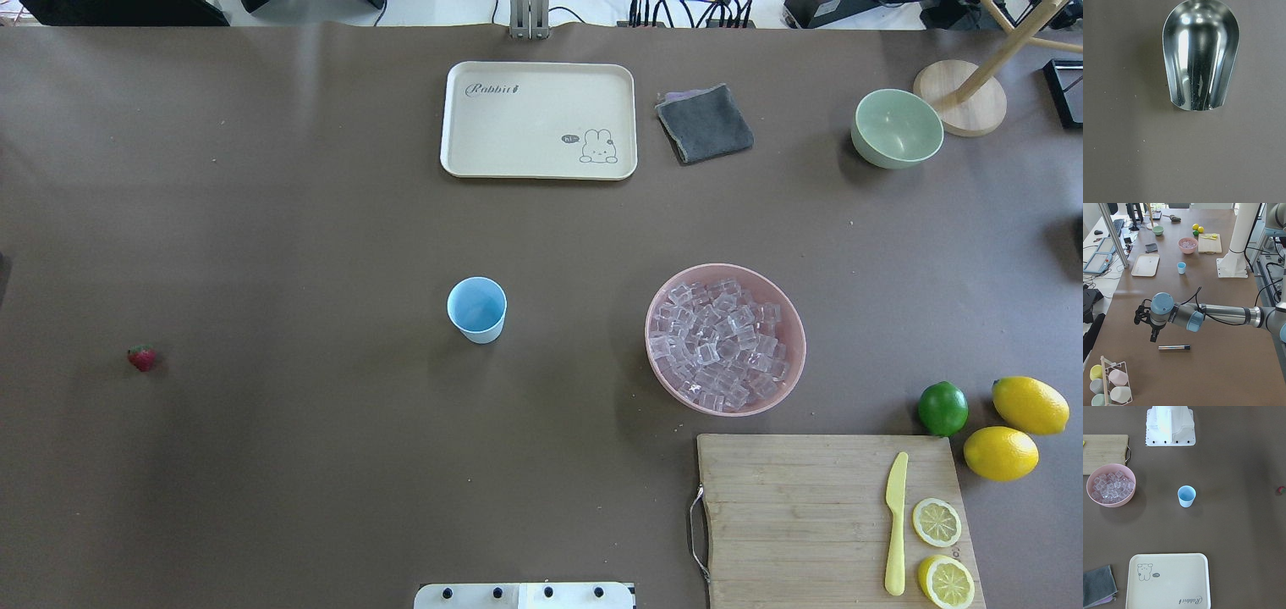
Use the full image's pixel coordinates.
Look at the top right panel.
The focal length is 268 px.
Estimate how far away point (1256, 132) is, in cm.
36.8
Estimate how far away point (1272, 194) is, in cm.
36.5
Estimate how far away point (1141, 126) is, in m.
0.37
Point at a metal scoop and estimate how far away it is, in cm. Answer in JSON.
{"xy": [1201, 60], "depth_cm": 34.9}
